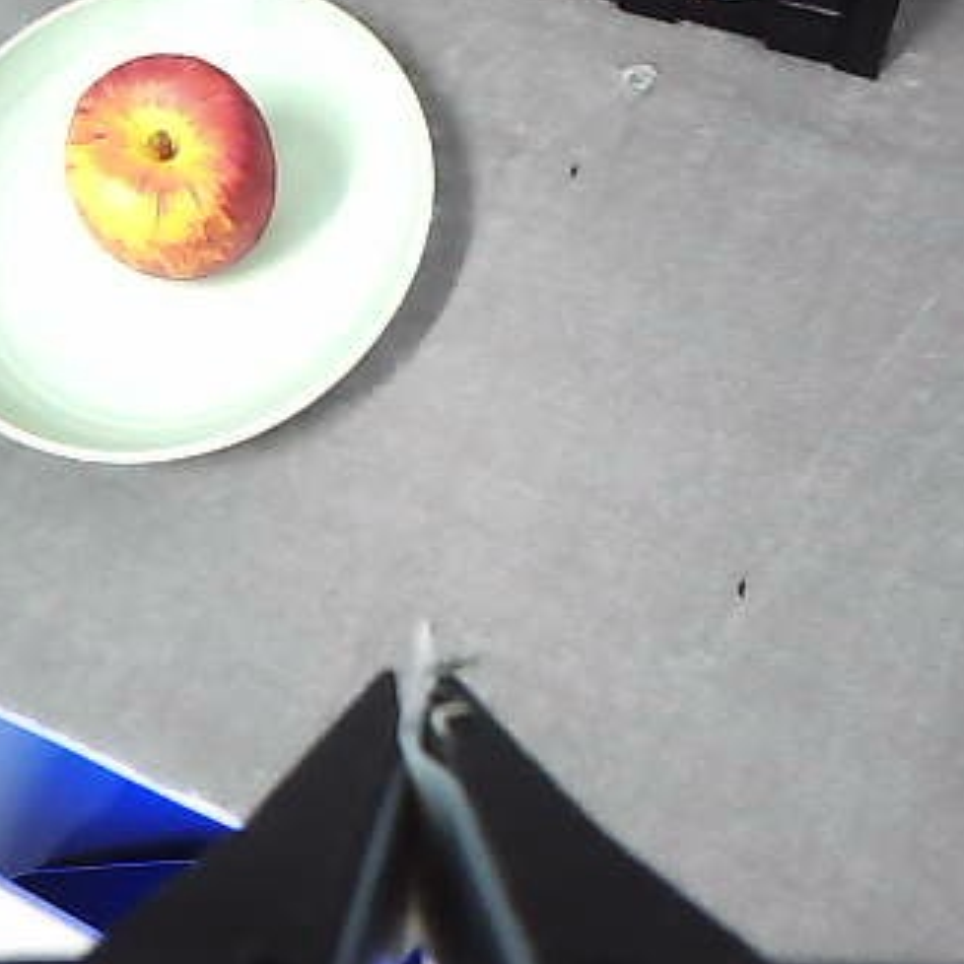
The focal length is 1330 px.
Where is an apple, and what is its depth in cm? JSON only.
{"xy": [167, 167], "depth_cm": 43.6}
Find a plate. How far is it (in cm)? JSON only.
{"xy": [45, 335], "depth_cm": 48.4}
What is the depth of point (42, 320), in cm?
48.6
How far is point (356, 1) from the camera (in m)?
0.526
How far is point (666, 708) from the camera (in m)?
0.414
